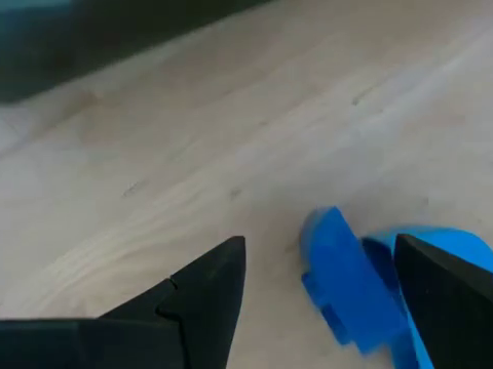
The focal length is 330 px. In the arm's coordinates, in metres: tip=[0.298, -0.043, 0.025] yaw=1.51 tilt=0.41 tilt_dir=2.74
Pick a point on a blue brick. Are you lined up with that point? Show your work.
Blue brick: pixel (351, 287)
Where the gripper would land: (301, 236)
Gap right in the image ≈ 0.016 m
Gap up in the image ≈ -0.017 m
Image right, in the arm's axes = (cos(yaw), sin(yaw)) = (cos(1.51), sin(1.51)) = (0.061, 0.998)
Image up, in the arm's axes = (-sin(yaw), cos(yaw)) = (-0.998, 0.061)
Move = gap right × image right + gap up × image up = 0.016 × (0.061, 0.998) + (-0.017) × (-0.998, 0.061) = (0.018, 0.015) m
New position = tip + move = (0.298, -0.043) + (0.018, 0.015) = (0.316, -0.028) m
Length of the move = √(0.018² + 0.015²) = 0.023 m
Lined up (within 0.02 m)? 0.023 ≥ 0.02, so no
